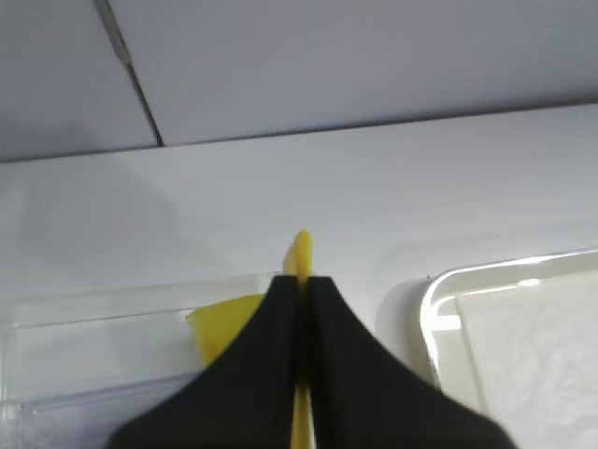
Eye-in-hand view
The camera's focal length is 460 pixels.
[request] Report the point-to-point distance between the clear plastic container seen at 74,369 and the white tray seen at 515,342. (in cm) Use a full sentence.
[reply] The straight-line distance between the clear plastic container seen at 74,369 and the white tray seen at 515,342 is 25.8 centimeters.
